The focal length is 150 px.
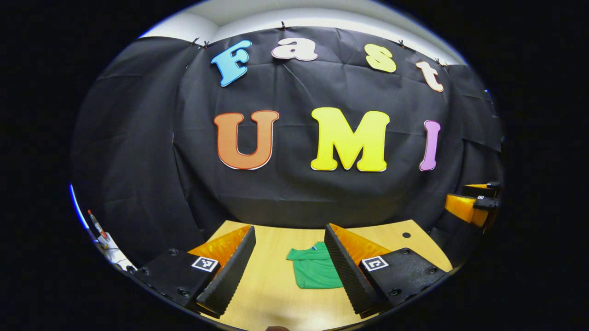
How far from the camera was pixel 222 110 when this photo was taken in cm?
61.0

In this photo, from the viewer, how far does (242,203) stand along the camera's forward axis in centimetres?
68.1

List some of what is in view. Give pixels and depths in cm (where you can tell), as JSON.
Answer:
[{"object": "black cloth wall", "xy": [295, 193], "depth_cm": 64.6}, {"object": "wooden table", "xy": [276, 284]}, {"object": "green shirt", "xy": [314, 270]}]

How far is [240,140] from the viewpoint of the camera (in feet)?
2.044

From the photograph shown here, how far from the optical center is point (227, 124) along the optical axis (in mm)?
617

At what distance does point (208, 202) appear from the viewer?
0.693 metres

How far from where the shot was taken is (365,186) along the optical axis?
0.612 metres

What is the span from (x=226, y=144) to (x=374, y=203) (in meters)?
0.769

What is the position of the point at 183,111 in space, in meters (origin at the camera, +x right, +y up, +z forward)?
(-0.590, 0.343, 0.573)

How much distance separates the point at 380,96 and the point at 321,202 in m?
0.654

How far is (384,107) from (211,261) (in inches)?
31.25

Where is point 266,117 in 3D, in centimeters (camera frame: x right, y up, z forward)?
(-11.7, 24.9, 59.8)

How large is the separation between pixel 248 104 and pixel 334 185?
1.881 ft

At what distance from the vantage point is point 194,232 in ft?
2.188

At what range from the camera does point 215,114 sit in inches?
24.34
